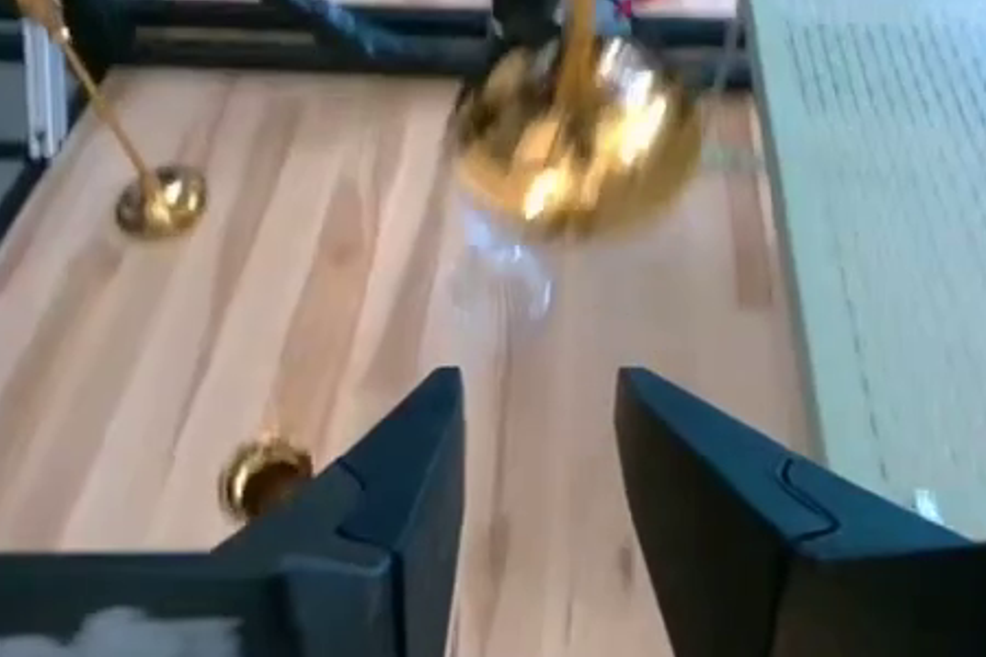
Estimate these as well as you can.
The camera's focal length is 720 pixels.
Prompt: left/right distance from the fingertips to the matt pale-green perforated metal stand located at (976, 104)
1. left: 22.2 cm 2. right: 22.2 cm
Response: 2

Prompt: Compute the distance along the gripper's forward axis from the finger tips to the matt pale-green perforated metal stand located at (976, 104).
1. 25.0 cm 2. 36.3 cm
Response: 1

